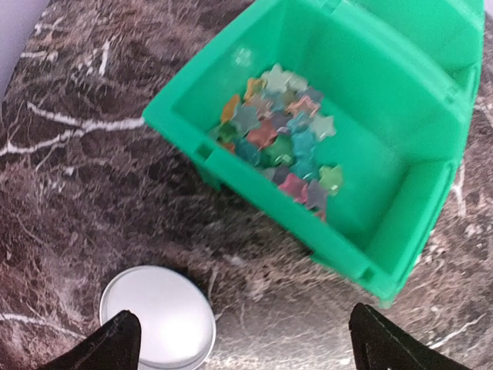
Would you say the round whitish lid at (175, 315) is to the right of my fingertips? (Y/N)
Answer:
N
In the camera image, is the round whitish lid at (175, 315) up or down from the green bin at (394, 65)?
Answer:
down
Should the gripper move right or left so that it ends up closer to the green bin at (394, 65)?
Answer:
right
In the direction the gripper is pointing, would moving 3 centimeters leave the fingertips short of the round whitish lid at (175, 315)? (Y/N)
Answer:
Y
